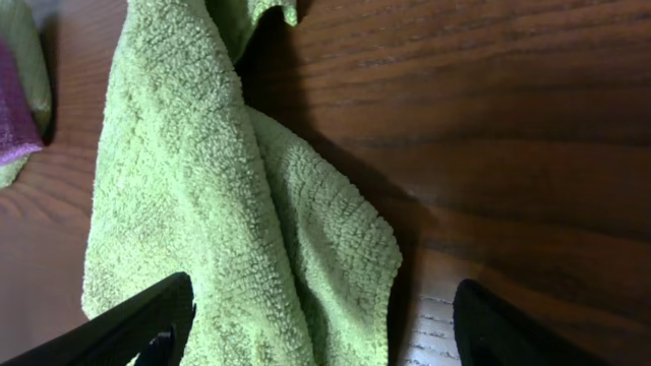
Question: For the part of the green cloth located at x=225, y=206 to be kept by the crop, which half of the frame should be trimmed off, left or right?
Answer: right

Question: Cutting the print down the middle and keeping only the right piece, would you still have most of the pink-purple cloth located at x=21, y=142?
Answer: no

